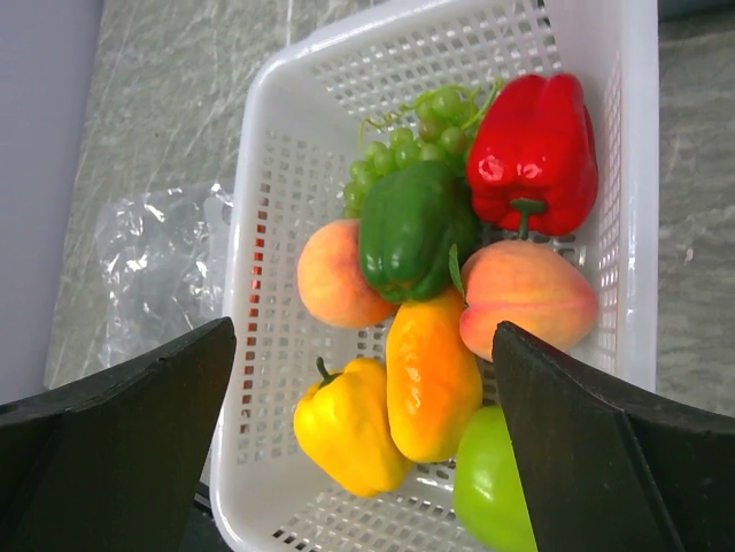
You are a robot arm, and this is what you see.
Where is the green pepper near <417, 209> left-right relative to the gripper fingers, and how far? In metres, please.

right 0.029

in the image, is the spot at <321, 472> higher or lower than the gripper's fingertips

lower

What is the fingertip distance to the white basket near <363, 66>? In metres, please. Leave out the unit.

0.226

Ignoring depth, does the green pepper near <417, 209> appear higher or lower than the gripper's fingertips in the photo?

higher

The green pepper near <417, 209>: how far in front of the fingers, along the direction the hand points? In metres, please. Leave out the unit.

0.119

